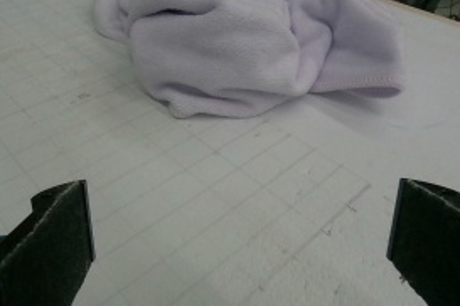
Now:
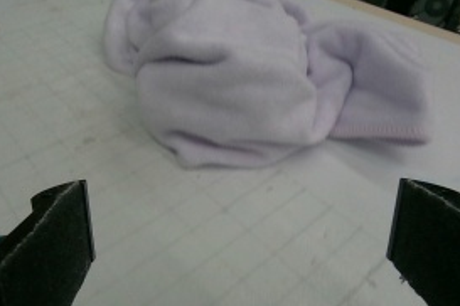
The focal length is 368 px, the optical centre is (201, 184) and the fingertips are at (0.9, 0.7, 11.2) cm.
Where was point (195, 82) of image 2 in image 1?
[186, 31]
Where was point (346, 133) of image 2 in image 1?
[327, 87]
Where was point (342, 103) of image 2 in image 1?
[323, 60]
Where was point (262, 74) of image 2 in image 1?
[249, 22]
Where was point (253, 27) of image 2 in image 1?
out of view
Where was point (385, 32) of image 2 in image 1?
out of view
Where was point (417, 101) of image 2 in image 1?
[391, 52]
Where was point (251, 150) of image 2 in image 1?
[240, 100]
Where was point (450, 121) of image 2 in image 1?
[421, 80]
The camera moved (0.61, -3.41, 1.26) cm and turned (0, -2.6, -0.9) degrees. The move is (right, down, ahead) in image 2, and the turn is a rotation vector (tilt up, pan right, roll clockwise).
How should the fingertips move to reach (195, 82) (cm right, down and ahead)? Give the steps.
Match in image 1: (186, 31)
Lens distortion: small
Without the rotation = (186, 31) rotated by (0, 2.6, 0.9) degrees = (205, 31)
Shift in y = 31 − 82 = -51 px
Pixels from centre = 31 − 184 = -153 px
Depth = (focal length × move down − pixels from centre × move ahead) ÷ shift = (368 × (-3.41) − (-153) × 1.26) ÷ (-51) = (-1254.88 − (-192.78)) ÷ (-51) = -1062.1 ÷ (-51) = 20.8 cm
Right of the camera = (x − centre x) × depth ÷ focal length = (195 − 201) × 20.8 ÷ 368 = -0.3 cm
Down from the camera = (y − centre y) × depth ÷ focal length = (82 − 184) × 20.8 ÷ 368 = -5.8 cm
From the fingertips = (right, down, depth) − fingertips = (-0.3, -5.8, 20.8) − (0.9, 0.7, 11.2) = (-1.2, -6.5, 9.6) cm
If I closed now, would that point be between the fingertips? no
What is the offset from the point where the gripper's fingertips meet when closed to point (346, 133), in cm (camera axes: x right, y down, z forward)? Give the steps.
Match in image 1: (327, 87)
Lens distortion: small
Without the rotation = (327, 87) rotated by (0, 2.6, 0.9) degrees = (348, 88)
Shift in y = 88 − 133 = -45 px
Pixels from centre = 88 − 184 = -96 px
Depth = (focal length × move down − pixels from centre × move ahead) ÷ shift = (368 × (-3.41) − (-96) × 1.26) ÷ (-45) = (-1254.88 − (-120.96)) ÷ (-45) = -1133.92 ÷ (-45) = 25.2 cm
Right of the camera = (x − centre x) × depth ÷ focal length = (346 − 201) × 25.2 ÷ 368 = 9.9 cm
Down from the camera = (y − centre y) × depth ÷ focal length = (133 − 184) × 25.2 ÷ 368 = -3.5 cm
From the fingertips = (right, down, depth) − fingertips = (9.9, -3.5, 25.2) − (0.9, 0.7, 11.2) = (9.0, -4.2, 14.0) cm
If I closed now, would that point be between the fingertips? no
